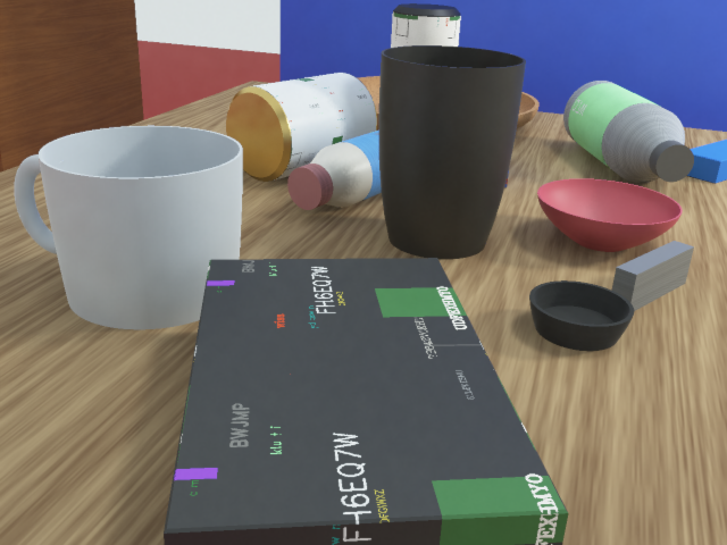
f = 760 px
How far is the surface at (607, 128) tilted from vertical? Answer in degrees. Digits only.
18
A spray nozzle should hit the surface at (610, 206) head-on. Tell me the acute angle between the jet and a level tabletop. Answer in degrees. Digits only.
45
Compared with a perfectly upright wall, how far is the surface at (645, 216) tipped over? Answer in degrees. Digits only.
45
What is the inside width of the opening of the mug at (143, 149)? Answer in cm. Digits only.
10
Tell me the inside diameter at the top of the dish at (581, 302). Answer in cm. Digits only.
5
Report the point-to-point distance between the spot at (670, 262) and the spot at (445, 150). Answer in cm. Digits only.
14
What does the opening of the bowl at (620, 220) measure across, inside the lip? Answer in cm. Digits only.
9
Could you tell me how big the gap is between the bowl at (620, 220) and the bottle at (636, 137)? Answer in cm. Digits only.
6
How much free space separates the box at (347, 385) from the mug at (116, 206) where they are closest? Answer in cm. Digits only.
1
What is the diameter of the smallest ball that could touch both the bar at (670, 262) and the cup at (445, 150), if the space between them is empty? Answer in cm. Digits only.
9
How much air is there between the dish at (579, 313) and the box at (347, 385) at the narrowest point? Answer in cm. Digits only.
5
